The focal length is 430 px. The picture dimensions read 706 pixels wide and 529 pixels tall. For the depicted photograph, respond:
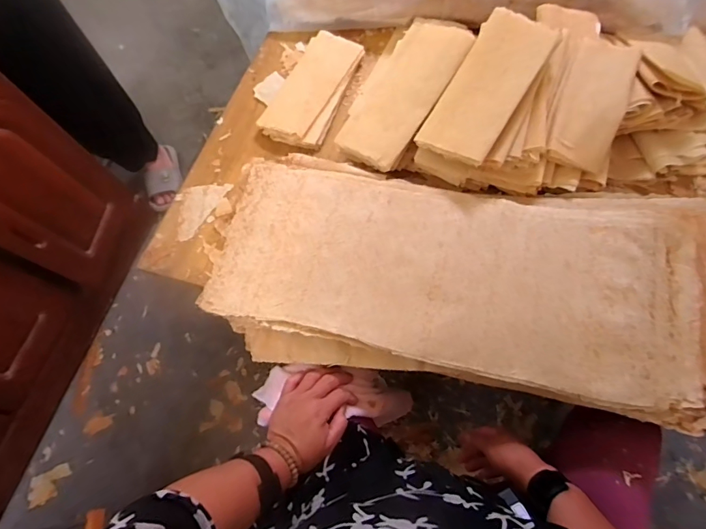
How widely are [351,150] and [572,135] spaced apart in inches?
14.45

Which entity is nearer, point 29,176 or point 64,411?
point 29,176

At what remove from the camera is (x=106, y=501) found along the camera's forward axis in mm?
1080

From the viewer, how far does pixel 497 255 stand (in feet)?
2.071

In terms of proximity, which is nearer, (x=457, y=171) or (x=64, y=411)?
(x=457, y=171)

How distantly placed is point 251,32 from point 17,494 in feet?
4.442

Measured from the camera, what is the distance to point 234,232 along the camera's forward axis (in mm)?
719

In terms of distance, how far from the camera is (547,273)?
24.13 inches

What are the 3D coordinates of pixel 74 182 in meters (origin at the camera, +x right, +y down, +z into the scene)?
(-0.684, -0.202, 1.096)

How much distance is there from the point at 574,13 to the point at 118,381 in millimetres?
1378

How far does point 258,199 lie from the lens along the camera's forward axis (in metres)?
0.727

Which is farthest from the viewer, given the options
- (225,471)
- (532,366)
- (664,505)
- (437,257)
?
(664,505)

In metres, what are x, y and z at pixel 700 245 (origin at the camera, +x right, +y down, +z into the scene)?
(0.505, -0.028, 0.589)

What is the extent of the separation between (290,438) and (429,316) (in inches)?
9.84

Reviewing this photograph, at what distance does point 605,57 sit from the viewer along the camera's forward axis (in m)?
0.710

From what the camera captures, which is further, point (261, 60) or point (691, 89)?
point (261, 60)

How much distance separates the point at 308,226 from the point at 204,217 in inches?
9.09

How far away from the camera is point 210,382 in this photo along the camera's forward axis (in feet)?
3.817

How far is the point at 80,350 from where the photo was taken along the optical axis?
4.044ft

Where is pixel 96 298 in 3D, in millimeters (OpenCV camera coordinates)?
(-707, 95, 1226)

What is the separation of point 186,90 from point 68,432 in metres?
1.227

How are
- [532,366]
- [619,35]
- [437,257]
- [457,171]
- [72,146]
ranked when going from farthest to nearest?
[72,146], [619,35], [457,171], [437,257], [532,366]

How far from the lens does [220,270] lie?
69.0cm
